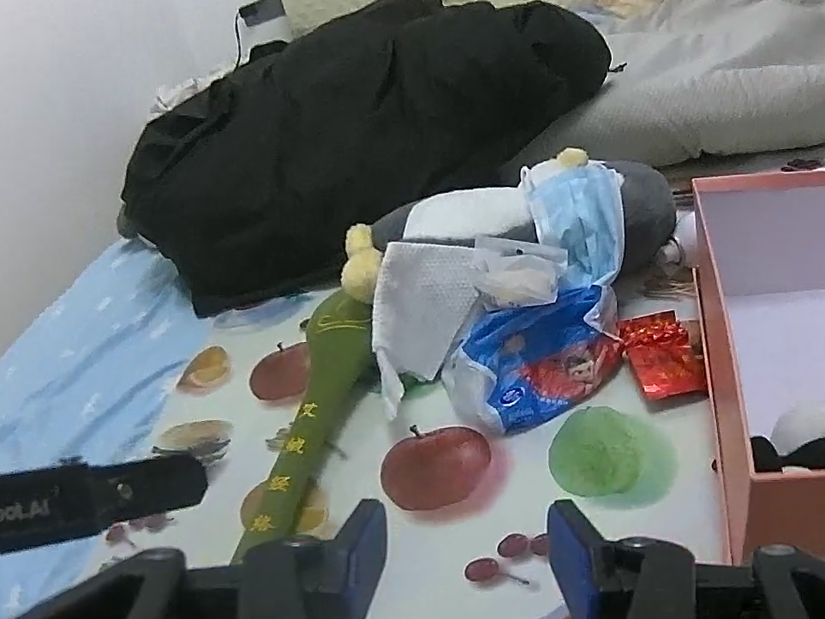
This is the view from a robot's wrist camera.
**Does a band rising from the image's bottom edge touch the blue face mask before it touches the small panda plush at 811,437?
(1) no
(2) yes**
(1) no

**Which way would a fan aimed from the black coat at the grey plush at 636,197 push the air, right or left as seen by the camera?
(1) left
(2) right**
(2) right

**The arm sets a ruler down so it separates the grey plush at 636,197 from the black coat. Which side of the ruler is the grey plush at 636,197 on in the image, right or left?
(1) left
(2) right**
(2) right

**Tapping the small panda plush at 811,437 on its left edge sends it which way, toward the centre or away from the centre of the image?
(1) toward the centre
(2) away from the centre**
(2) away from the centre

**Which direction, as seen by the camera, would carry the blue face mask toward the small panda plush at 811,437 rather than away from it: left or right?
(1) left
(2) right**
(2) right

